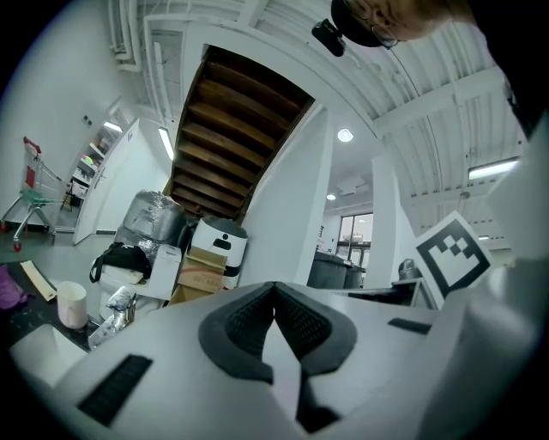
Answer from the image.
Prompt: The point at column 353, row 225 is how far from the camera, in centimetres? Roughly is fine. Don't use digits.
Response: Six hundred eighty-nine centimetres

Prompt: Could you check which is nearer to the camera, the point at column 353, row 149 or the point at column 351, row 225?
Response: The point at column 353, row 149

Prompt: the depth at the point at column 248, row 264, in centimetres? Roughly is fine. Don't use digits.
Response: One hundred thirty-two centimetres

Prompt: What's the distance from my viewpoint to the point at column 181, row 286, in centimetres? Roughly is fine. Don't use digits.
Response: Seventy-seven centimetres

